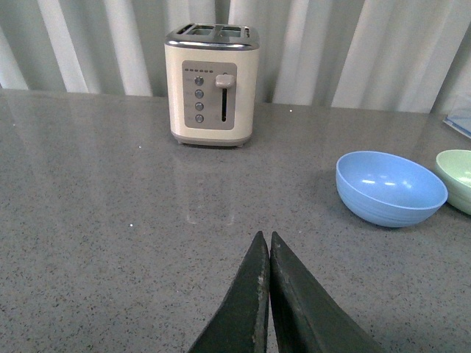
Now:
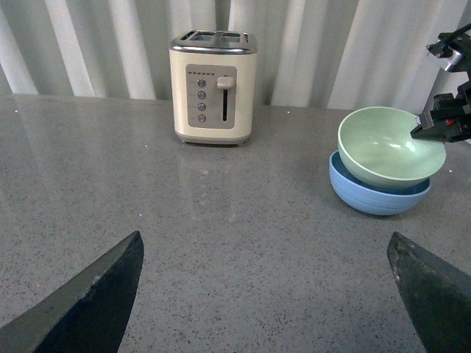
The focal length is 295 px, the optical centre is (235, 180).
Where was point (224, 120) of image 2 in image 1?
[223, 120]
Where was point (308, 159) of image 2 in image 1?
[312, 163]
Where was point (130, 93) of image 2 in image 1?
[125, 89]
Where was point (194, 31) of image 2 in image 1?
[192, 25]
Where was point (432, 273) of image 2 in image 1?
on the gripper
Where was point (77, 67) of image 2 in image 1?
[69, 61]
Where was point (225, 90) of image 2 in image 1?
[224, 89]
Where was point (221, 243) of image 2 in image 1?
[219, 258]
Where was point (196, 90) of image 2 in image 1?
[193, 88]
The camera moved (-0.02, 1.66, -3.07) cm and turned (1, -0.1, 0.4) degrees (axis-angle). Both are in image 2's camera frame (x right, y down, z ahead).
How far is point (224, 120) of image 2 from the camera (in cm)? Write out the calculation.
Same point in image 1: (223, 120)
Lens distortion: small
With the camera's turn undone = (223, 120) rotated by (-1, 0.1, -0.4) degrees = (223, 125)
Parallax in y = 125 - 120 = 5 px, too small to triangulate
Depth by eye: about 52.4 cm
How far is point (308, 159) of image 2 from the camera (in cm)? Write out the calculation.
Same point in image 1: (312, 163)
Lens distortion: small
With the camera's turn undone = (312, 163) rotated by (-1, 0.1, -0.4) degrees = (312, 168)
Parallax in y = 168 - 159 = 9 px, too small to triangulate
Depth by eye: about 54.1 cm
